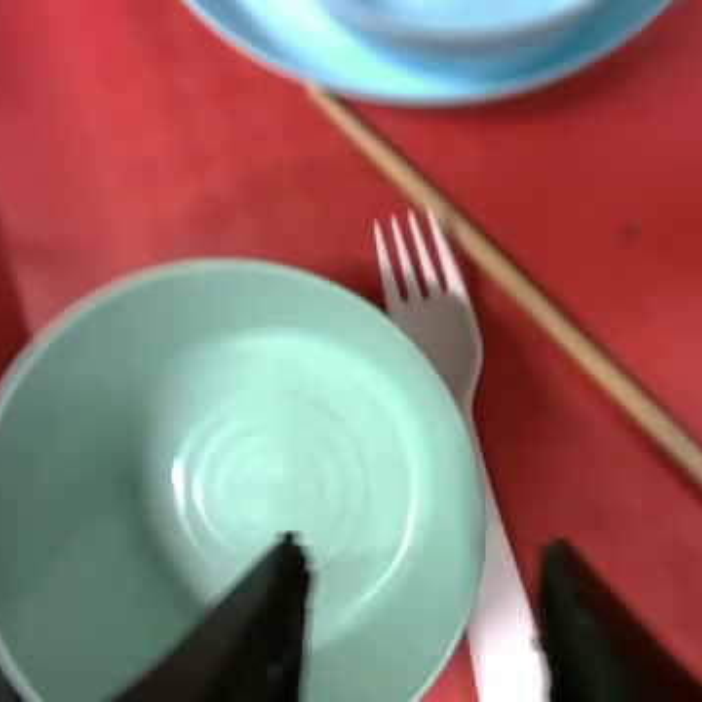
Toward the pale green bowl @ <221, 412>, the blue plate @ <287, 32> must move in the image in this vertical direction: down.
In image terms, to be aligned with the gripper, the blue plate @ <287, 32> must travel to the right.
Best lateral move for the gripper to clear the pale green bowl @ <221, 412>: right.
